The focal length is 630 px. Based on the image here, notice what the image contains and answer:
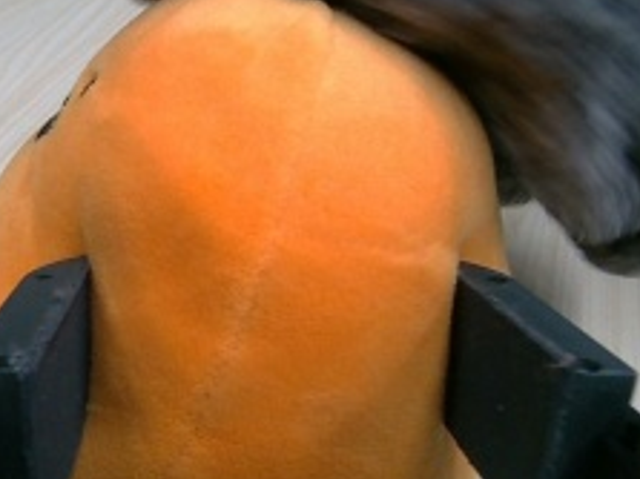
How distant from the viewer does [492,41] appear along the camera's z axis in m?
0.11

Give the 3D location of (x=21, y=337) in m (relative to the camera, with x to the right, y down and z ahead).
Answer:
(-0.034, 0.011, 0.066)

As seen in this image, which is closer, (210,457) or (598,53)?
(210,457)

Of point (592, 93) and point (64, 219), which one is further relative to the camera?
point (592, 93)

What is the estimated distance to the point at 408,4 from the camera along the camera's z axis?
10.1 centimetres

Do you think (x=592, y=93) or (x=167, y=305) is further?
(x=592, y=93)

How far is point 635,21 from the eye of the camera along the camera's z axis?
0.12 metres

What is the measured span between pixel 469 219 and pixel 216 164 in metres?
0.04

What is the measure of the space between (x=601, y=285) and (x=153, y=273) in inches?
8.64

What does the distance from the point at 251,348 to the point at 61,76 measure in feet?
1.06

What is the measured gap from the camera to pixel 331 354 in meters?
0.08

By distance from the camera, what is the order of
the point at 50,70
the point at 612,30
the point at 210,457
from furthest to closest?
1. the point at 50,70
2. the point at 612,30
3. the point at 210,457

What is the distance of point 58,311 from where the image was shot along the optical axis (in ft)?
0.24

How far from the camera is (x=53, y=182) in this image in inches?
3.58

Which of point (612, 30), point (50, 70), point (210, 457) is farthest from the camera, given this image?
point (50, 70)

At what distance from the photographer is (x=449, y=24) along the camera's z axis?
10.5 centimetres

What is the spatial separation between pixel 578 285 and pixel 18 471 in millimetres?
235

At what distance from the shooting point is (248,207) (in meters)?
0.08

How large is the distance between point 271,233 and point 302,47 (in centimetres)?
2.6

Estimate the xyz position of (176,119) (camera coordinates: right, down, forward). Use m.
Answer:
(-0.019, -0.016, 0.082)

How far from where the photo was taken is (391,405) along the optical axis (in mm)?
88

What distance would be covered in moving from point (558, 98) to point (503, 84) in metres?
0.02

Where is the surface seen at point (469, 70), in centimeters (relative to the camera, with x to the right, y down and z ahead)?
(2.3, -2.7, 10.5)
